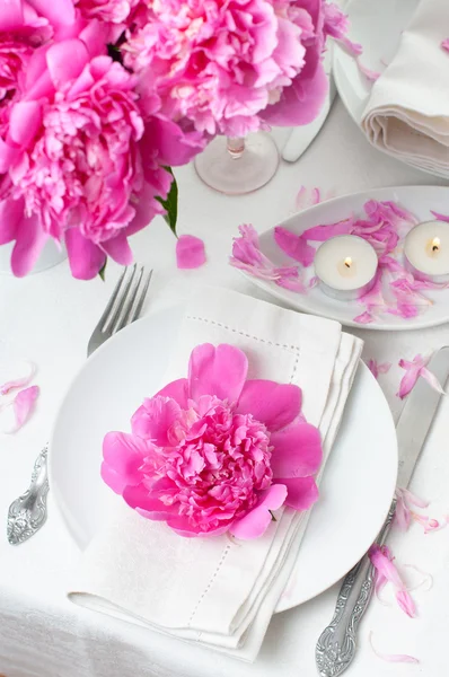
Quick check: width of the folded white napkin located at (221, 566)? I need it in m. Leave out the unit. Answer: 0.109
Quick check: width of the large pink peony on plate located at (217, 449)? I need it in m. Leave out the unit. Answer: 0.117
Quick check: width of the white dinner plate located at (143, 377)? I need it in m. Leave out the unit. Answer: 0.190
Quick check: width of the white tea light candle located at (345, 266)? I need it in m. Leave out the unit. Answer: 0.038
Compare the silver fork with the large pink peony on plate located at (217, 449): which one is closer to the camera? Answer: large pink peony on plate
length the silver fork please
I need it in m. Leave out the unit. Answer: 0.187
If I'm looking through this camera, how far away is the white dinner plate located at (143, 377)? I need it in m. Leave out the unit. Answer: 0.730
